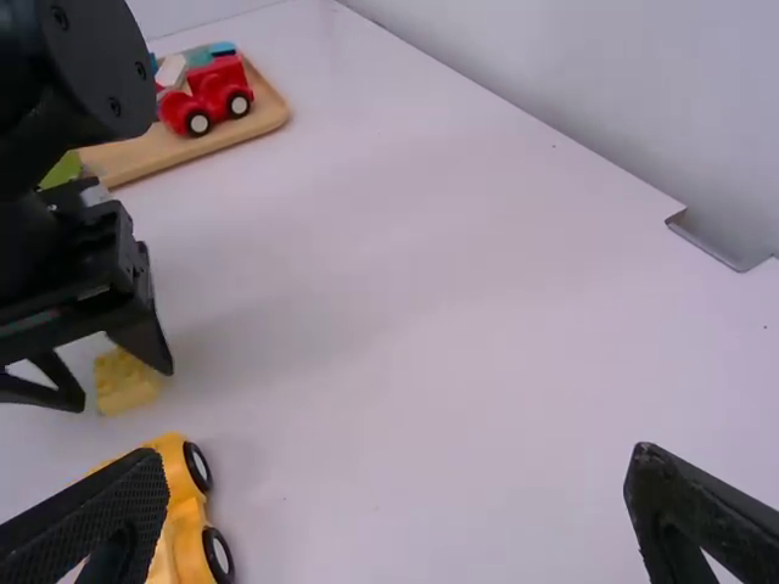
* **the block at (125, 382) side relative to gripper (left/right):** left
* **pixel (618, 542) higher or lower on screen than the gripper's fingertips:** lower
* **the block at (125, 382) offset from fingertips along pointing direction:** 16 centimetres
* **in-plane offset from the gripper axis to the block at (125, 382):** 16 centimetres left / 9 centimetres down
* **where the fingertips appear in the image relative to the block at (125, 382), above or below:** below
